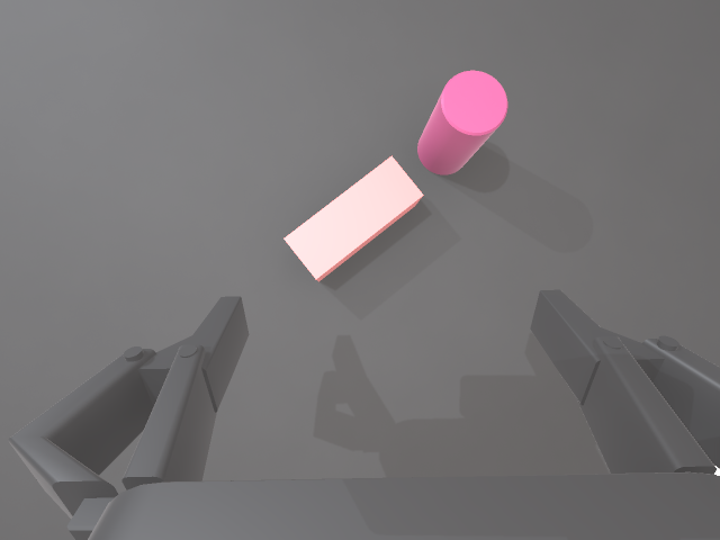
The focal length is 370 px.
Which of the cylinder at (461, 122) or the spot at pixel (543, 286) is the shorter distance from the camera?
cylinder at (461, 122)
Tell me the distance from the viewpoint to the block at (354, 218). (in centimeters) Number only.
20.8
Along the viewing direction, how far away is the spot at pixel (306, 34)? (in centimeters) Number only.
24.2
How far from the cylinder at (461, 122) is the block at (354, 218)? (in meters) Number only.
0.073
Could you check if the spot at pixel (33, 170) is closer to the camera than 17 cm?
no
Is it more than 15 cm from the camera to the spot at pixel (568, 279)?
yes
